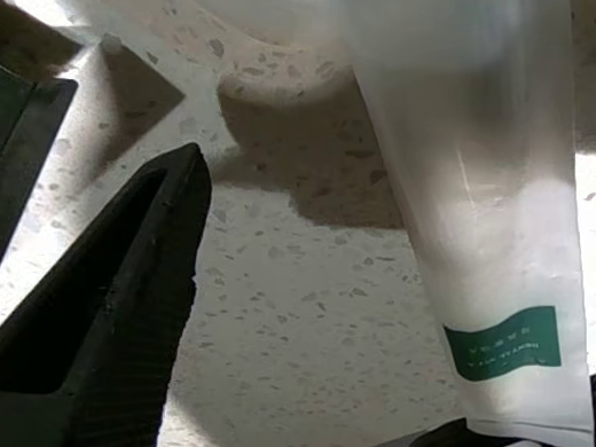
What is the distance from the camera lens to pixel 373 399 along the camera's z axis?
0.24m

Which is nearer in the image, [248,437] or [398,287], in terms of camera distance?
[398,287]

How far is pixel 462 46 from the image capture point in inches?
4.26

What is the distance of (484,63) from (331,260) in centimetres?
8.0

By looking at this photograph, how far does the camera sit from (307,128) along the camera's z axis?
14.6 cm

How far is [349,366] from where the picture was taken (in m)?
0.22

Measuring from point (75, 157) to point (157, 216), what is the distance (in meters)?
0.06

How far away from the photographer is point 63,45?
138 mm

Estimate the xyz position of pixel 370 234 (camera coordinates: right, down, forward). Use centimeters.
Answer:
(1.7, 0.2, 17.0)

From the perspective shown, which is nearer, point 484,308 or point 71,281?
point 71,281

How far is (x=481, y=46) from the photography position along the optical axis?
0.11 meters

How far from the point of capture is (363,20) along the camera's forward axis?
109 millimetres

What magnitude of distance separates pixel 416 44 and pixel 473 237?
4.8 cm

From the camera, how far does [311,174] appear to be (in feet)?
0.51

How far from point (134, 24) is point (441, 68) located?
55 millimetres

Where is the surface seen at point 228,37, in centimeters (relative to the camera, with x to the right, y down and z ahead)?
(-1.1, -3.2, 13.2)

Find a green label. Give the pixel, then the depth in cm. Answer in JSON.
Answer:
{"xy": [507, 345], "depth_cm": 18.0}

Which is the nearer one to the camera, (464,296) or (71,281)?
(71,281)
